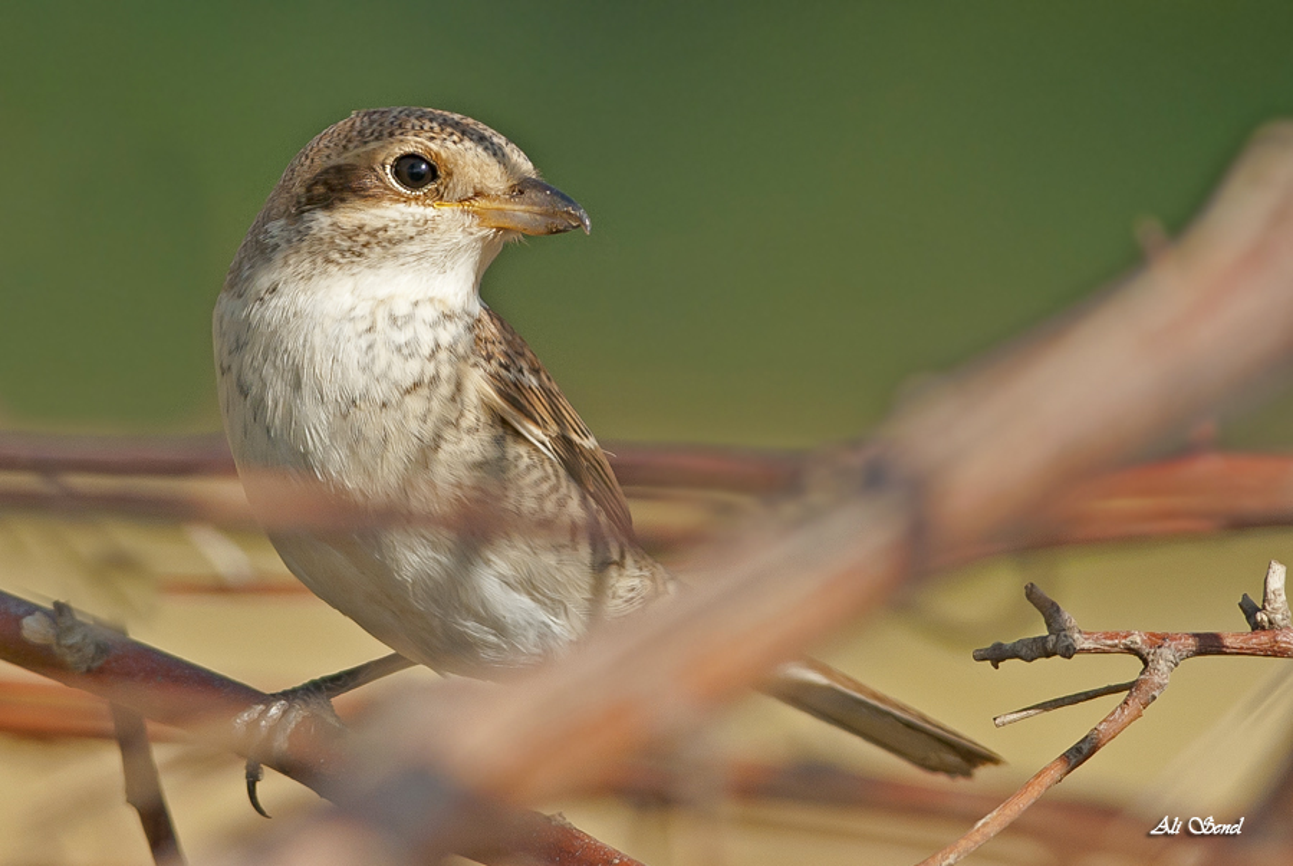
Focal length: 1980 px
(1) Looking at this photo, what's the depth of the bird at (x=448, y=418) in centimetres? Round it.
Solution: about 26 cm
